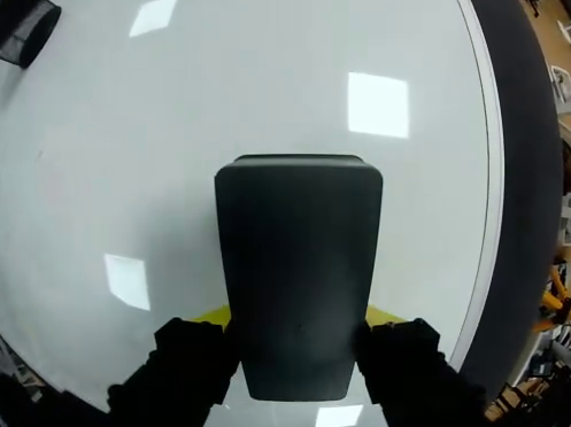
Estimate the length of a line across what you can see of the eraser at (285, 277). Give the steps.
Physical size ≈ 4.9 cm
Edge pixels: (225, 277), (371, 277)
Size in pixels = 371 - 225 = 146 px
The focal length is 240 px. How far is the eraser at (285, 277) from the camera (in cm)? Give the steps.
Depth = focal length · physical size / size in pixels = 240 · 4.9 / 146 = 8.1 cm
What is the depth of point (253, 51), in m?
0.105
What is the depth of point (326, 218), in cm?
7.1
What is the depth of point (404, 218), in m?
0.115
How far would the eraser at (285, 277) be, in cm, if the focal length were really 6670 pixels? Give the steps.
Depth = focal length · physical size / size in pixels = 6670 · 4.9 / 146 = 223.9 cm
